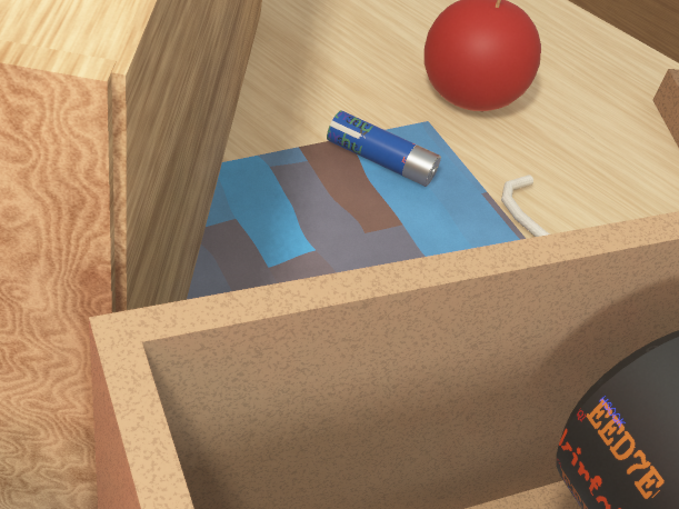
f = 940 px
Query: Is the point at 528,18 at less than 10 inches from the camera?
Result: no
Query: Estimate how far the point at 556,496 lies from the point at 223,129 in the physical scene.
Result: 10.7 inches
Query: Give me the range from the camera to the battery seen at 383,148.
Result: 22.6 inches
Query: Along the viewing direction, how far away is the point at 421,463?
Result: 14.7 inches
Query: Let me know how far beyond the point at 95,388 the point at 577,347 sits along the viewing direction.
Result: 3.1 inches
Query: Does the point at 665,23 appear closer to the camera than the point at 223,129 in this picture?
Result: no
